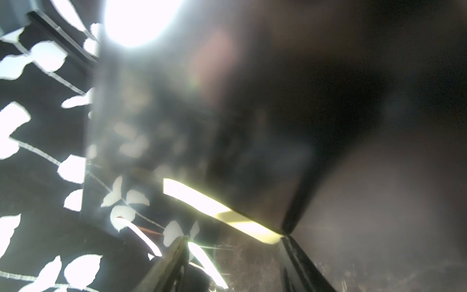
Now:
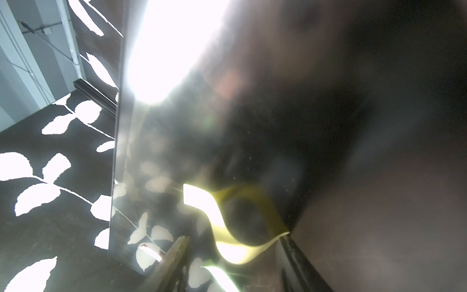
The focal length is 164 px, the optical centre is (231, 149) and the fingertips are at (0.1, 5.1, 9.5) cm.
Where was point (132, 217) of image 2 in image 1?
[106, 180]
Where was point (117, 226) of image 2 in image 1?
[89, 189]
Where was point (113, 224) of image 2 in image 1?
[85, 188]
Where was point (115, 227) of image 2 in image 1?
[88, 190]
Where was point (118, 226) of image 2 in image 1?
[90, 189]
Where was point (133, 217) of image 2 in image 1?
[106, 180]
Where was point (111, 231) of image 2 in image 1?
[84, 194]
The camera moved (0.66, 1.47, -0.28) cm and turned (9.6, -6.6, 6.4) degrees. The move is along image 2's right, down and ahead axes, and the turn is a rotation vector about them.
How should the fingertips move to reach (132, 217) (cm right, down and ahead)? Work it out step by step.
Same point in image 1: (106, 180)
Lens distortion: small, but non-square pixels can throw off triangulation
Depth by eye: about 17.0 cm
Right of the camera: about -10.2 cm
Down from the camera: about 6.6 cm
From the fingertips = (right, down, depth) - fingertips = (-10.2, 6.6, 17.0) - (0.1, 5.1, 9.5) = (-10.3, 1.5, 7.5) cm
Between the fingers? no
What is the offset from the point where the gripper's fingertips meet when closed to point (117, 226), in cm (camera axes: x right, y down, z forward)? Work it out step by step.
Same point in image 1: (89, 189)
Lens distortion: small, but non-square pixels can throw off triangulation
Depth by eye: about 20.0 cm
Right of the camera: about -14.0 cm
Down from the camera: about 8.8 cm
From the fingertips = (right, down, depth) - fingertips = (-14.0, 8.8, 20.0) - (0.1, 5.1, 9.5) = (-14.1, 3.7, 10.5) cm
Between the fingers? no
